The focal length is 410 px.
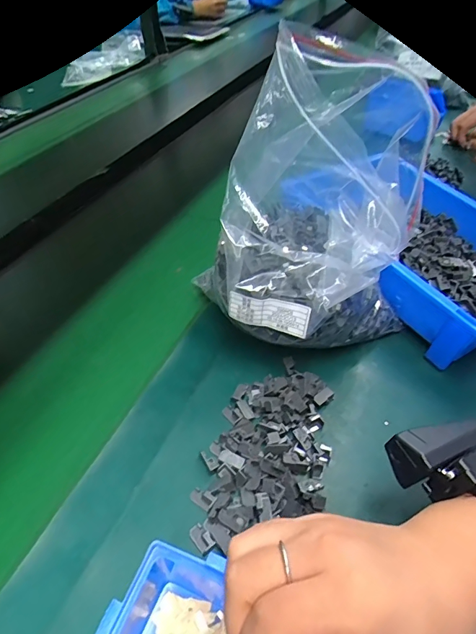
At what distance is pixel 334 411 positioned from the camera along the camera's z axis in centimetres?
38.8

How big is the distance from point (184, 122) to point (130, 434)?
0.769 meters

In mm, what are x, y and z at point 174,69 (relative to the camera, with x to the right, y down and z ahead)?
(-204, -802, 1315)

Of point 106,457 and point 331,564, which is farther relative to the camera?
point 106,457

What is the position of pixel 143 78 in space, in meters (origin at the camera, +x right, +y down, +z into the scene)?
(-0.287, -0.720, 1.228)

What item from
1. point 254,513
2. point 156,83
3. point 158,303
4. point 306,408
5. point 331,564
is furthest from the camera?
point 156,83

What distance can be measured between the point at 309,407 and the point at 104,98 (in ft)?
3.496

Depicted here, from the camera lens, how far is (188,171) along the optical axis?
1.302 meters

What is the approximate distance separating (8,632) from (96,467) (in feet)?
0.369

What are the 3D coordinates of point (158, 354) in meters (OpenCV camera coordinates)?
(-0.084, 0.039, 0.427)

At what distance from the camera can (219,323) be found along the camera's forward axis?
0.452m

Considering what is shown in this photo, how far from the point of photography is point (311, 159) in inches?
16.23

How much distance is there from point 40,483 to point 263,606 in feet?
0.842

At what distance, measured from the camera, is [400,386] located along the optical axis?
1.348 ft

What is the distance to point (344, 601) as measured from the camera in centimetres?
16.2

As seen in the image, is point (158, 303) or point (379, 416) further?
point (158, 303)

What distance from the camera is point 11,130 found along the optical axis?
885 mm

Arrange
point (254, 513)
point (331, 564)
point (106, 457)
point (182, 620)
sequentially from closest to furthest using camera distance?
point (331, 564) < point (182, 620) < point (254, 513) < point (106, 457)

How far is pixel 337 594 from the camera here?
0.163 metres

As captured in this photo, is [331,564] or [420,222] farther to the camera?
[420,222]

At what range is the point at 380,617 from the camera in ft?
0.527

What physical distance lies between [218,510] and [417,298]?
0.286 meters

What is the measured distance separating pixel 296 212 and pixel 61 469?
1.146 feet
